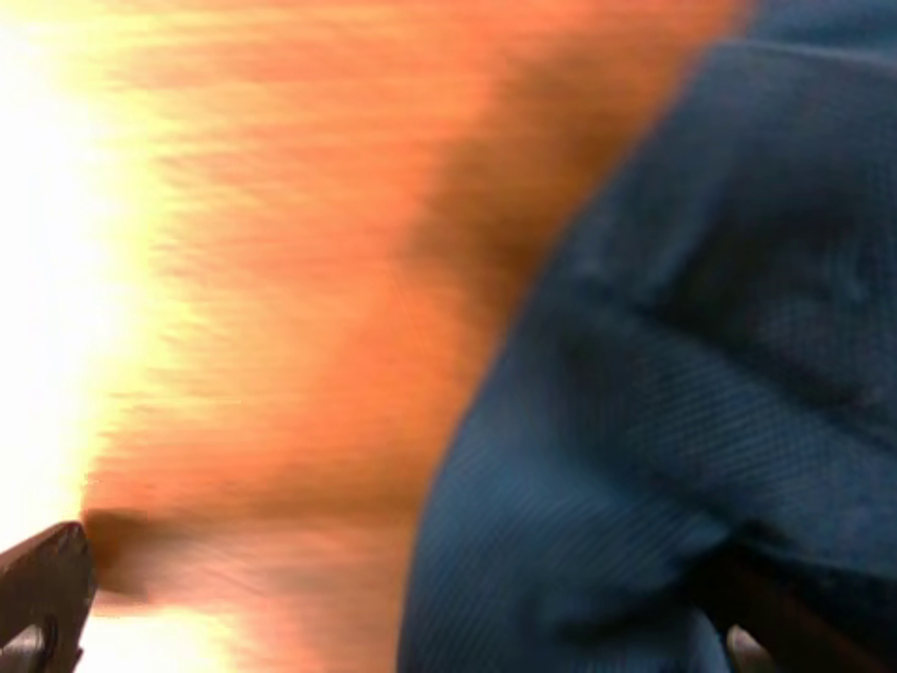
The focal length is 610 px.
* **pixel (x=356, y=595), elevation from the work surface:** 0.000 m
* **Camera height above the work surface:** 0.101 m
